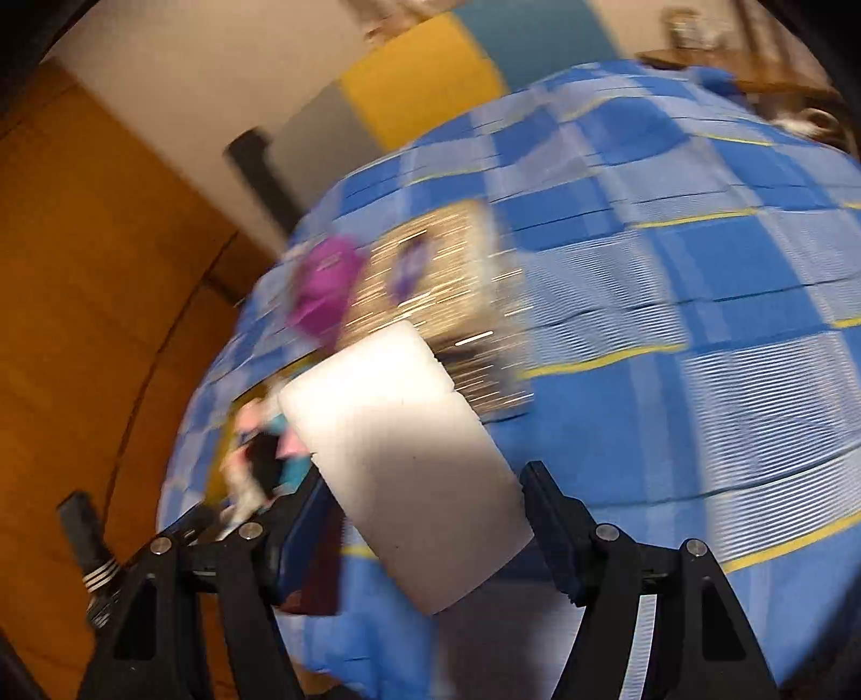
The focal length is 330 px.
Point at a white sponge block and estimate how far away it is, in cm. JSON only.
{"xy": [397, 447], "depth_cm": 10.4}
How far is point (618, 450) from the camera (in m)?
0.190
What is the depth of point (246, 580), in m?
0.055
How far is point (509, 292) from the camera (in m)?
0.232
